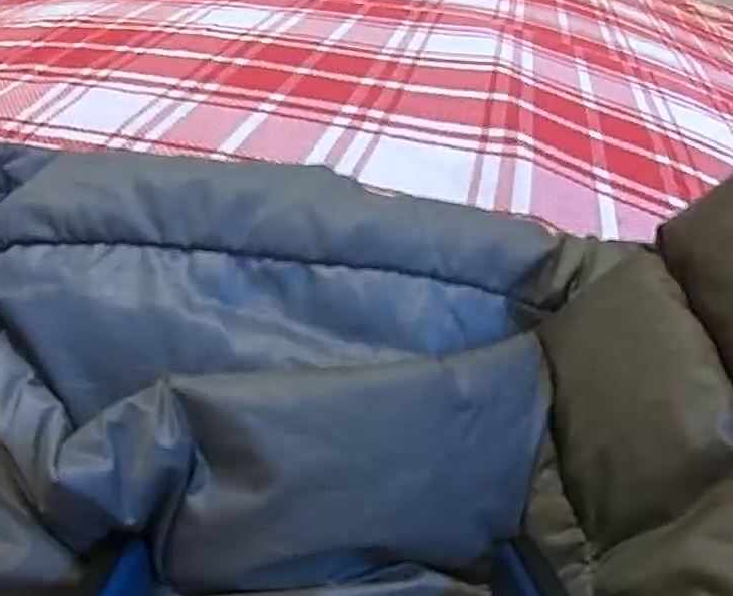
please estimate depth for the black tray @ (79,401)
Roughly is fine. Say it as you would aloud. Not in this picture.
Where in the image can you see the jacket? (233,349)
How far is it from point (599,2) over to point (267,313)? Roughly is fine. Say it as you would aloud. Twenty-five inches.
